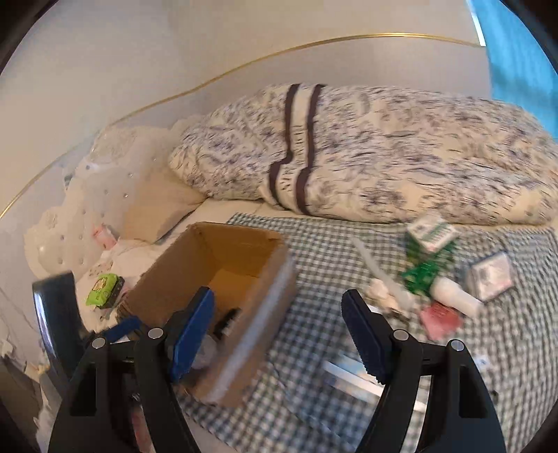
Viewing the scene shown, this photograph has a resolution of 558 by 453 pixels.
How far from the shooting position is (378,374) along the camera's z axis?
61 millimetres

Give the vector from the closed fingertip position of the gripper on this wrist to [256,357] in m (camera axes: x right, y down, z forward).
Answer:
(-0.034, 0.145, 0.153)

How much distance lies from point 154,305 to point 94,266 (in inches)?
28.52

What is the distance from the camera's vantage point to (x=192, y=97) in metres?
1.354

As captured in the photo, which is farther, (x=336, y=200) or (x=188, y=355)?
(x=336, y=200)

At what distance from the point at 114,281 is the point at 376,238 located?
0.759 meters

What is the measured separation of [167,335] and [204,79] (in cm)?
177.1

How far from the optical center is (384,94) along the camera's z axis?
1.983 ft

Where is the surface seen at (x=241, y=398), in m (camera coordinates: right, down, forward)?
(-0.056, 0.248, 0.256)

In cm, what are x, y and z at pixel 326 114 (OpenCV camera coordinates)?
(17.3, -43.4, 68.3)

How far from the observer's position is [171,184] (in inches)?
34.49

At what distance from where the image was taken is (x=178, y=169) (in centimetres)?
84.0

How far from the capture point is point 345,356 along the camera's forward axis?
0.289m

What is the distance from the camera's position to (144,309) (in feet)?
1.090

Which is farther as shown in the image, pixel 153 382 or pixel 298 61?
pixel 298 61

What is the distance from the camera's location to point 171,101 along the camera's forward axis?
1.209 meters

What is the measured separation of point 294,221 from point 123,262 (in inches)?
27.38

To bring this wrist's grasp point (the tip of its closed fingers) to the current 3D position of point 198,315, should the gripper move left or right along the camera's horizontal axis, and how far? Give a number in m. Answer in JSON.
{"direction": "left", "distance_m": 0.038}

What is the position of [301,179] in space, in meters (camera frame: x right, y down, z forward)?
(0.061, -0.152, 0.577)

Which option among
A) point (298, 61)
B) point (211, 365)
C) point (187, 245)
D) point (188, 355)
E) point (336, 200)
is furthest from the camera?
point (298, 61)

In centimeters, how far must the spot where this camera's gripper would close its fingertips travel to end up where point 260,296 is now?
16.2

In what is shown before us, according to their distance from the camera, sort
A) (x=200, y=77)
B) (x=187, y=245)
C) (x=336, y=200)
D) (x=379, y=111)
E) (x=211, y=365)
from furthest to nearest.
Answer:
(x=200, y=77) → (x=379, y=111) → (x=336, y=200) → (x=187, y=245) → (x=211, y=365)

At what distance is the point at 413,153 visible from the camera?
50.9 cm

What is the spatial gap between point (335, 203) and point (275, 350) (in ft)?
1.203

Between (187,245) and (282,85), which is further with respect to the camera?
(282,85)

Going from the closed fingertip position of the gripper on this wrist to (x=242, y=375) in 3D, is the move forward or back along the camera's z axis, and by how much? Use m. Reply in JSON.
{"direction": "forward", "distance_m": 0.122}

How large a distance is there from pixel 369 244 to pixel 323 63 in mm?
1060
